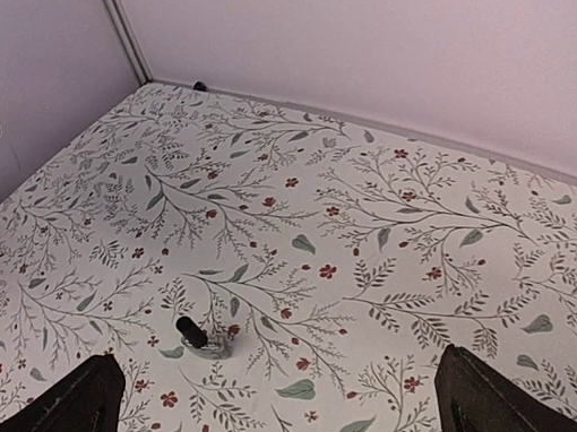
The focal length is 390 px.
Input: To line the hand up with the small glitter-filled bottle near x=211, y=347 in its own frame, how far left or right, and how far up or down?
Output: 59mm to the left, then 202mm down
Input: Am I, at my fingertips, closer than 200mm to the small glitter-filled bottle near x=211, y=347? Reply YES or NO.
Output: NO
